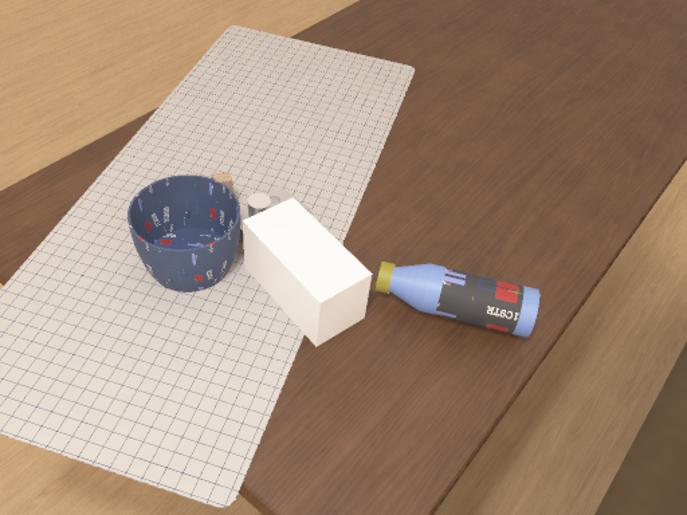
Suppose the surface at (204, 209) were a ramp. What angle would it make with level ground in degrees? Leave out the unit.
80
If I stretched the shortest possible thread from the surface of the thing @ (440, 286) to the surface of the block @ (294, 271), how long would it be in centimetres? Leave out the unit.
2.1
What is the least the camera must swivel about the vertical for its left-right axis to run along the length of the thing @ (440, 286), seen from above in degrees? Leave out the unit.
14
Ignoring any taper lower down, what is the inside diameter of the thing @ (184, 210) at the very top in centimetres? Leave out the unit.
10.0
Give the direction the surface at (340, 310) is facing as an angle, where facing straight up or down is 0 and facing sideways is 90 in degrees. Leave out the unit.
90
